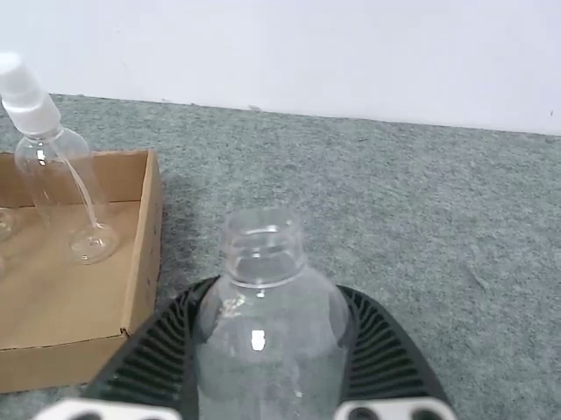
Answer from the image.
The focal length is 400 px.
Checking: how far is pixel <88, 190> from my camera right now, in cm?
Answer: 24.6 cm
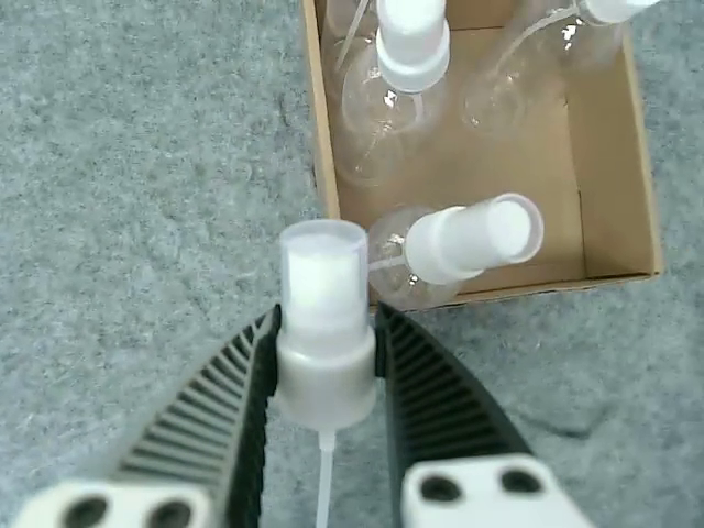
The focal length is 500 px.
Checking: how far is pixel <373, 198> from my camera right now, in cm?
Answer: 25.3 cm
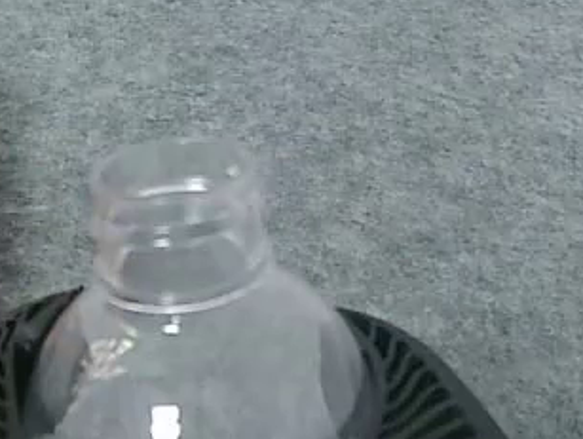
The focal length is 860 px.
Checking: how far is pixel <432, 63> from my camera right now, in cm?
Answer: 34.5 cm
